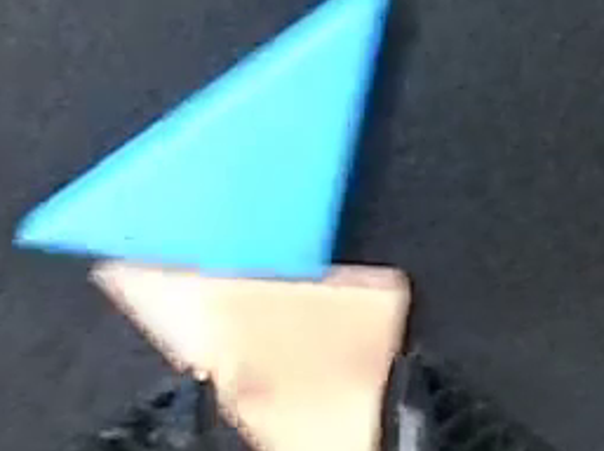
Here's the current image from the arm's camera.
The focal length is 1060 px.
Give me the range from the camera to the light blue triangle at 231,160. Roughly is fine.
12 centimeters
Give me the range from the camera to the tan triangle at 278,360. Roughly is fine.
13 centimeters
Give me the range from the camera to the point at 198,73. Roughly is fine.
12 centimeters
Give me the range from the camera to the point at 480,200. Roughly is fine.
13 centimeters
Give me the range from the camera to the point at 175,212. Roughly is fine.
12 centimeters
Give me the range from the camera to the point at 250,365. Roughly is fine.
13 centimeters
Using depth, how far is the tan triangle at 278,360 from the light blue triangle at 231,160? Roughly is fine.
3 centimeters
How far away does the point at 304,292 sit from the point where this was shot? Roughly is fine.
13 centimeters
